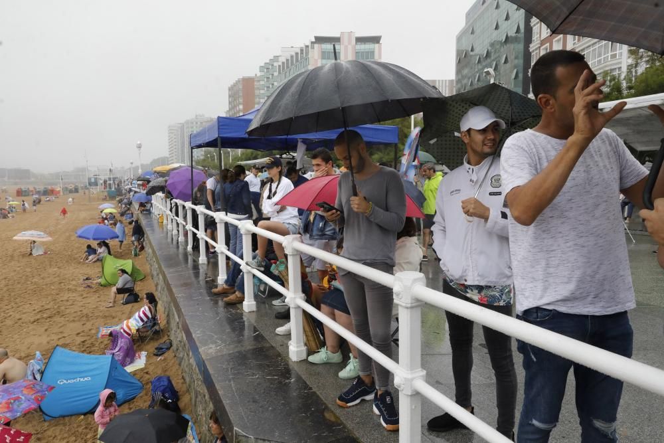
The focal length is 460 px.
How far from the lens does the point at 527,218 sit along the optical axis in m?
1.48

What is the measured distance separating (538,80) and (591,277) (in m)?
0.69

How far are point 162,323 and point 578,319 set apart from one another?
8824 mm

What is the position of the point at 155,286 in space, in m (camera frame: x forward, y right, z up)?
(12.23, -4.74, -1.74)

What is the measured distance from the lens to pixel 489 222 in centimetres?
213

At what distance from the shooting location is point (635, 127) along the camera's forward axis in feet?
19.5

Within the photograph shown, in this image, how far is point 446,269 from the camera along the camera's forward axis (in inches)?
94.1

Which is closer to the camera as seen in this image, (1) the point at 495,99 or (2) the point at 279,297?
(1) the point at 495,99

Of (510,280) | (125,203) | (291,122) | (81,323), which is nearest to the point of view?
(510,280)

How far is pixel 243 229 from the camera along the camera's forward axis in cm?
482

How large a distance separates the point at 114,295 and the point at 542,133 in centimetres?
1191

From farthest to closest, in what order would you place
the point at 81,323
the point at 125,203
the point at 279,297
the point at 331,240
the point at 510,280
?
the point at 125,203, the point at 81,323, the point at 279,297, the point at 331,240, the point at 510,280

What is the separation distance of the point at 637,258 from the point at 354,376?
22.6ft

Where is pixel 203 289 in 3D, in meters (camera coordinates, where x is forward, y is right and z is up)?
(6.15, -1.73, -0.92)

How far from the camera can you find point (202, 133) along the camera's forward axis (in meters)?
7.79

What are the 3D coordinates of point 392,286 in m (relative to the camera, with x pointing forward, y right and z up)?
(2.18, 0.29, -0.31)

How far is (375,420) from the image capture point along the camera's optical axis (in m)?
2.68

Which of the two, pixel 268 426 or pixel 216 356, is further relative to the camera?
pixel 216 356

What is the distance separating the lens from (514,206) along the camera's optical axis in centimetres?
151

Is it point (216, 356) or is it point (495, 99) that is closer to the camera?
point (495, 99)

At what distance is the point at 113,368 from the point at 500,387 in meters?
5.56

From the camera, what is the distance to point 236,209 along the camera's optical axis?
7.18 metres

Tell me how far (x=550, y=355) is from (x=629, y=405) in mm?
1798
